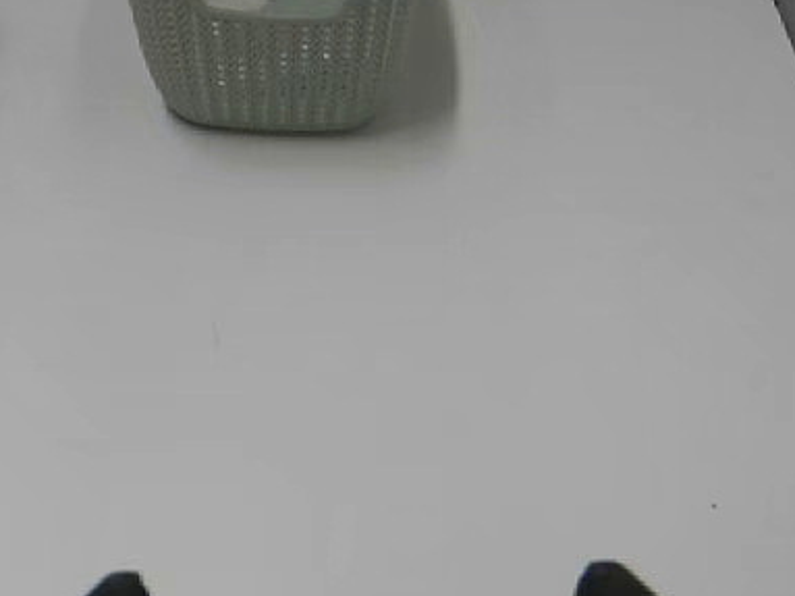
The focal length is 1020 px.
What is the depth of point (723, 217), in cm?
52.1
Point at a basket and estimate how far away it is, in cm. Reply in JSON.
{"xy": [266, 50], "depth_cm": 48.6}
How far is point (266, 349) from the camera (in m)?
0.447
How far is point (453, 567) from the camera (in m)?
0.385
